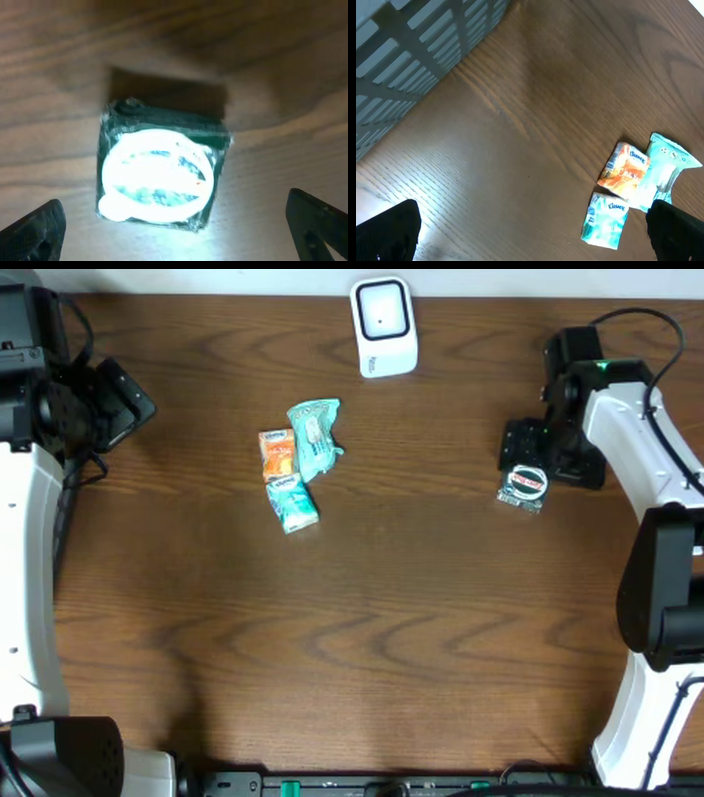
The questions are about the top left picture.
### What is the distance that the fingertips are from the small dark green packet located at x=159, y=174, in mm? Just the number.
20

